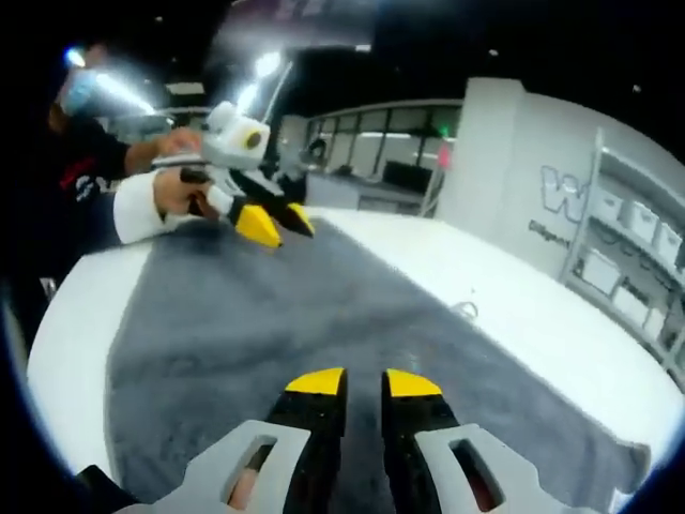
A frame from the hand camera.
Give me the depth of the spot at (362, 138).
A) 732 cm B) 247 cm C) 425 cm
C)
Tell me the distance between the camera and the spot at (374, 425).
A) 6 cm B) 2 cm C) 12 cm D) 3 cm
C)
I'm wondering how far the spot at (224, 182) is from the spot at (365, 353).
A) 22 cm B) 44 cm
A)
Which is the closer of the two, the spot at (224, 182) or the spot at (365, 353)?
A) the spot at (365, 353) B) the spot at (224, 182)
A)
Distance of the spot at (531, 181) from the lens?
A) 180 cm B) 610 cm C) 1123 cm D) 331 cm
A)
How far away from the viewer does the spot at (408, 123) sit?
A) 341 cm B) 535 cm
A)
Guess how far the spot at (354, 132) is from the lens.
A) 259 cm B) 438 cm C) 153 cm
B)
